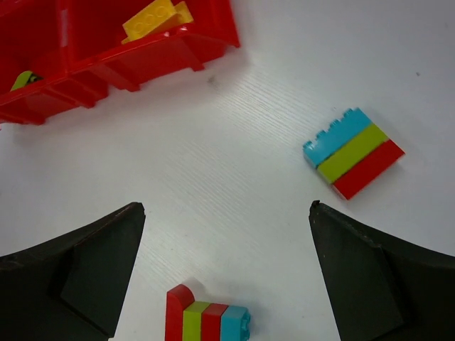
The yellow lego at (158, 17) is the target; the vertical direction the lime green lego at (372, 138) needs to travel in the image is up.
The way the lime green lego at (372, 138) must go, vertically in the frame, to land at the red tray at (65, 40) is up.
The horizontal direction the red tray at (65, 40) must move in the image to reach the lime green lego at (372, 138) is right.
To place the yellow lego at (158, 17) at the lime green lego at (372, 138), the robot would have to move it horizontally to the right in the image.
